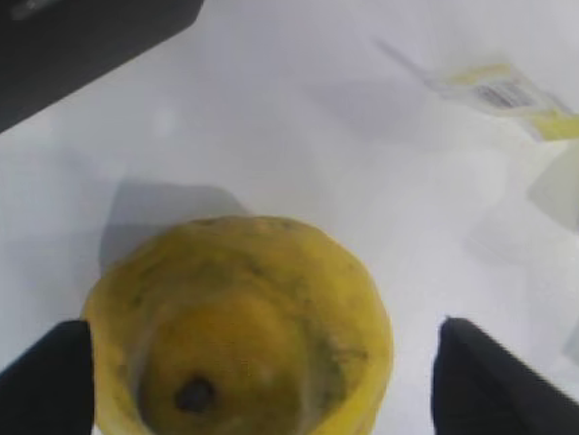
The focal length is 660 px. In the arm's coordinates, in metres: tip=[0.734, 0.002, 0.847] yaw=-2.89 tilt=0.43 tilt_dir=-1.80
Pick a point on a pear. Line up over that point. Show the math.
Pear: at (245, 362)
Spot straight below the gripper: (265, 365)
Gap right in the picture ≈ -0.005 m
Gap up in the picture ≈ 0.003 m
Picture right, in the arm's axes = (cos(yaw), sin(yaw)) = (cos(-2.89), sin(-2.89)) = (-0.969, -0.249)
Picture up, in the arm's axes = (-sin(yaw), cos(yaw)) = (0.249, -0.969)
Move = gap right * picture right + gap up * picture up = -0.005 * (-0.969, -0.249) + 0.003 * (0.249, -0.969) = (0.006, -0.002) m
New position = tip + move = (0.734, 0.002) + (0.006, -0.002) = (0.740, 0.000) m
Distance to move = sqrt(0.006^2 + (-0.002)^2) = 0.006 m
Lined up to begin with (within 0.02 m)? 0.006 < 0.02, so yes
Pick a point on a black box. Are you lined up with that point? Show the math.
Black box: at (24, 0)
Spot straight below the gripper: (265, 365)
Gap right in the picture ≈ -0.039 m
Gap up in the picture ≈ 0.060 m
Picture right, in the arm's axes = (cos(yaw), sin(yaw)) = (cos(-2.89), sin(-2.89)) = (-0.969, -0.249)
Picture up, in the arm's axes = (-sin(yaw), cos(yaw)) = (0.249, -0.969)
Move = gap right * picture right + gap up * picture up = -0.039 * (-0.969, -0.249) + 0.060 * (0.249, -0.969) = (0.053, -0.048) m
New position = tip + move = (0.734, 0.002) + (0.053, -0.048) = (0.787, -0.046) m
Distance to move = sqrt(0.053^2 + (-0.048)^2) = 0.072 m
Lined up (within 0.02 m)? 0.072 >= 0.02, so no
